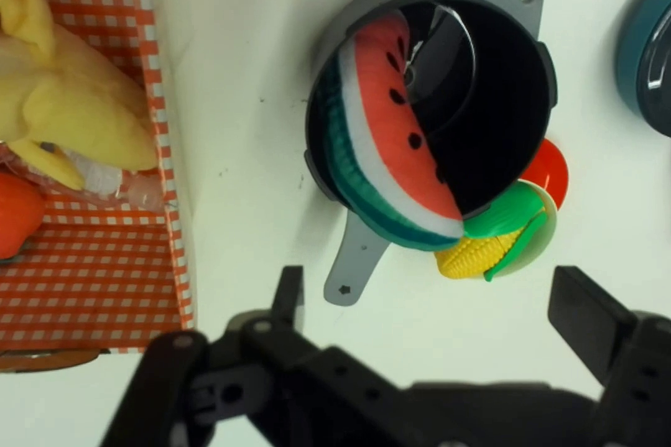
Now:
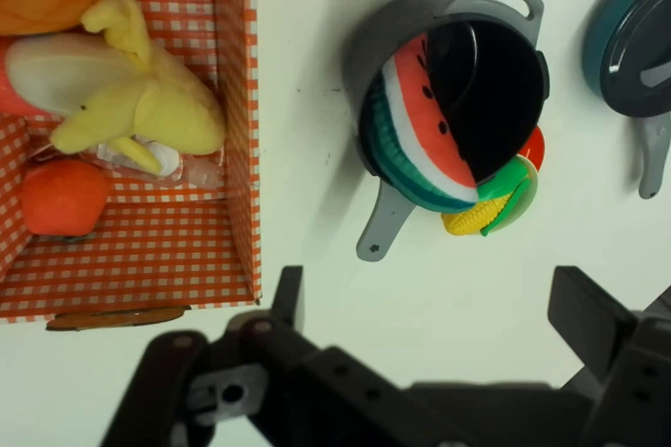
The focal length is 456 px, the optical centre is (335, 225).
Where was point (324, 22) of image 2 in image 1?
[288, 19]
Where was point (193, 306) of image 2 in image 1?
[112, 349]
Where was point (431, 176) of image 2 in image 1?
[395, 202]
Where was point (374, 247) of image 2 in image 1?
[344, 289]
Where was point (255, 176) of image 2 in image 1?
[170, 194]
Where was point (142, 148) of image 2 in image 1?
[55, 158]
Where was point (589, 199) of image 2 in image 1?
[630, 243]
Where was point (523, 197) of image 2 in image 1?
[539, 235]
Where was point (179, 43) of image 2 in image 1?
[116, 42]
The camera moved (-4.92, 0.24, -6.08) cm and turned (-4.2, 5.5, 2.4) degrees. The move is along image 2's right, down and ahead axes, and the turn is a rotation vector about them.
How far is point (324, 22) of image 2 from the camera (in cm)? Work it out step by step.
Match in image 1: (288, 19)
Lens distortion: small
Without the rotation = (288, 19) rotated by (4.2, -5.5, -2.4) degrees = (231, -23)
Parallax in x = 231 − 324 = -93 px
Pixels from centre = 231 − 335 = -104 px
Depth = (focal length × move right − pixels from centre × move ahead) / parallax = (456 × (-4.92) − (-104) × (-6.08)) / (-93) = (-2243.52 − 632.32) / (-93) = -2875.84 / (-93) = 30.9 cm
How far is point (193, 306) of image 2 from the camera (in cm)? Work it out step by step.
Match in image 1: (112, 349)
Lens distortion: small
Without the rotation = (112, 349) rotated by (4.2, -5.5, -2.4) degrees = (65, 330)
Parallax in x = 65 − 193 = -128 px
Pixels from centre = 65 − 335 = -270 px
Depth = (focal length × move right − pixels from centre × move ahead) / parallax = (456 × (-4.92) − (-270) × (-6.08)) / (-128) = (-2243.52 − 1641.6) / (-128) = -3885.12 / (-128) = 30.4 cm
